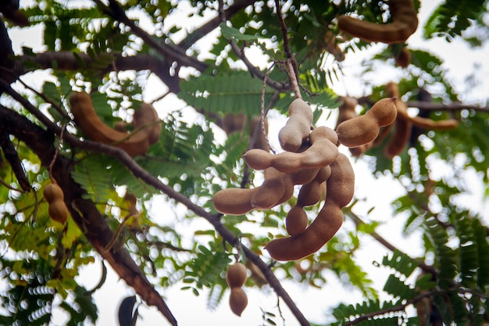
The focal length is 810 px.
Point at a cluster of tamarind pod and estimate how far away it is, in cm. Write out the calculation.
Pixel: (306, 173)
Edge pixels: (265, 248), (386, 98)
Size in pixels = sqrt((386 - 265)**2 + (248 - 98)**2) = 193 px
Physical size ~ 16.3 cm
Distance from the camera = focal length * physical size / size in pixels = 810 * 16.3 / 193 = 68.4 cm
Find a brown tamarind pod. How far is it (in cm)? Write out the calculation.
Pixel: (323, 218)
Edge pixels: (288, 259), (352, 168)
Size in pixels = sqrt((352 - 288)**2 + (259 - 168)**2) = 111 px
Physical size ~ 9.5 cm
Distance from the camera = focal length * physical size / size in pixels = 810 * 9.5 / 111 = 69.3 cm
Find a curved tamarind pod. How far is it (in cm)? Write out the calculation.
Pixel: (269, 193)
Edge pixels: (214, 207), (317, 172)
Size in pixels = sqrt((317 - 214)**2 + (207 - 172)**2) = 109 px
Physical size ~ 9.2 cm
Distance from the camera = focal length * physical size / size in pixels = 810 * 9.2 / 109 = 68.4 cm
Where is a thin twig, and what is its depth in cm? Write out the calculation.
Pixel: (263, 110)
Edge pixels: (268, 148), (273, 62)
Size in pixels = sqrt((273 - 268)**2 + (148 - 62)**2) = 86 px
Physical size ~ 7.4 cm
Distance from the camera = focal length * physical size / size in pixels = 810 * 7.4 / 86 = 69.7 cm
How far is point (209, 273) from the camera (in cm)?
91.1
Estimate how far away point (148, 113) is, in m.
1.003
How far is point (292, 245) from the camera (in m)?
0.700
